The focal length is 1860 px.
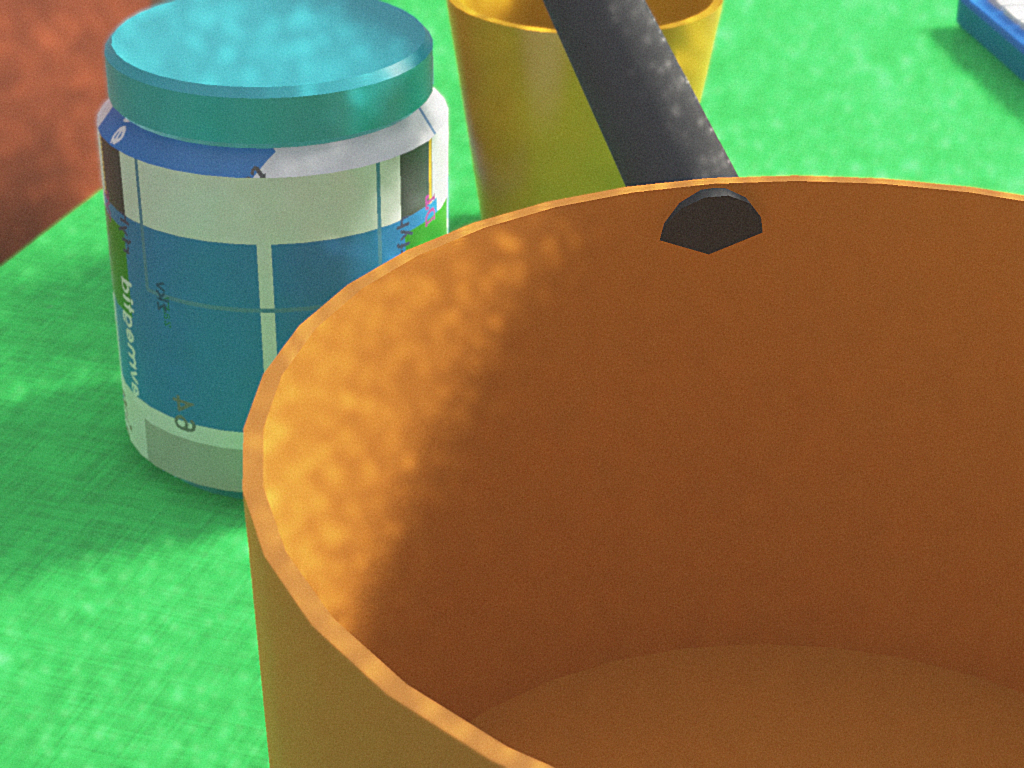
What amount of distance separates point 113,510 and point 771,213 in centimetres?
19.5

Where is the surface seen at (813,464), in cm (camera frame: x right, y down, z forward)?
(6.4, 1.7, 39.8)

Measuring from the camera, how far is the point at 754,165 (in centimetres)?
68.2

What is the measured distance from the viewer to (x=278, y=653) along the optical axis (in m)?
0.257

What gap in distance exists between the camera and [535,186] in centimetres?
57.8

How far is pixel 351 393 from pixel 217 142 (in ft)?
0.403

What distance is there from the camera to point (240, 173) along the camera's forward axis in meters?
0.428

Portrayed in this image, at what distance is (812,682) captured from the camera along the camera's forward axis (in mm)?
408

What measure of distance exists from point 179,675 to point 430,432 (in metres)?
0.100

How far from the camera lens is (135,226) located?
448 mm

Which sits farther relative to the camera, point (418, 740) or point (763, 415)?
point (763, 415)

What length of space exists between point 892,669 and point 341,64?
187 millimetres

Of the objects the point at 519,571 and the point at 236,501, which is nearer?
the point at 519,571

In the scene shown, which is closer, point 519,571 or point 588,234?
point 588,234

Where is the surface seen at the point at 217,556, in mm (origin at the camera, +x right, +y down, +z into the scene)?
(-72, 42, 455)

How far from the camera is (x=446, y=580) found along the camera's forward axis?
373mm

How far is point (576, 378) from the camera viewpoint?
376 mm
